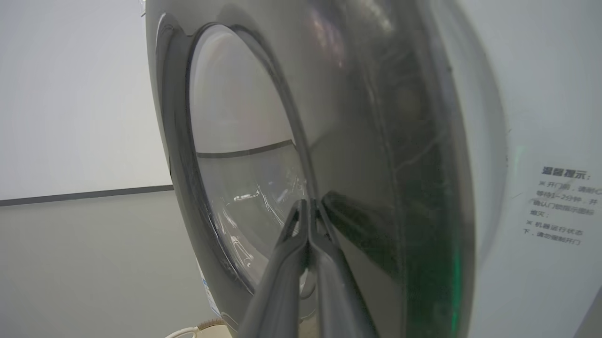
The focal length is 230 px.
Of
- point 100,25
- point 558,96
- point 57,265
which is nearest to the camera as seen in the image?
point 558,96

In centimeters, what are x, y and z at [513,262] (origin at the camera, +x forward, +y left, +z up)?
(13.7, -13.0, -5.8)

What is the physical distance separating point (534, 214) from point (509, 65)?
3.25 inches

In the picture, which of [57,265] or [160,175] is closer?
[57,265]

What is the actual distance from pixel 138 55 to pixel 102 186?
0.825 m

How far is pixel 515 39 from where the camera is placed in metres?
0.109

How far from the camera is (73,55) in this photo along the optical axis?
1.159 metres

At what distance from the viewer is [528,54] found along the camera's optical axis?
10.8 centimetres

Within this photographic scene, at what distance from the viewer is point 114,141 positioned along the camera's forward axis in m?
1.338

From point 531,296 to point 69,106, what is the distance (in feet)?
6.099

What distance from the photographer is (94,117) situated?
1.278 m

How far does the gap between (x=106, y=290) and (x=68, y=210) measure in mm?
895

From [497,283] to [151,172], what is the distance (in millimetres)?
1672

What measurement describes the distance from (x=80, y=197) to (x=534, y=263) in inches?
76.97

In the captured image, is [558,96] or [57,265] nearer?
[558,96]

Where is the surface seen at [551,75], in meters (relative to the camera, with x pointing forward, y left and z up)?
(0.105, -0.120, 0.044)

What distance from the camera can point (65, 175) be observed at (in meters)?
1.315

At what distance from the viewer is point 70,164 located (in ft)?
4.325

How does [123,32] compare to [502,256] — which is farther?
[123,32]

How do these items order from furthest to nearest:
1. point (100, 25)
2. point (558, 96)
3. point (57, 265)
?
point (100, 25), point (57, 265), point (558, 96)

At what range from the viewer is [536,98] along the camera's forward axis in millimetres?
111

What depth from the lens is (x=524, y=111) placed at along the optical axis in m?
0.116

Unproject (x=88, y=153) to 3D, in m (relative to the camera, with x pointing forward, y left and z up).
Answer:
(1.332, 1.257, 0.090)
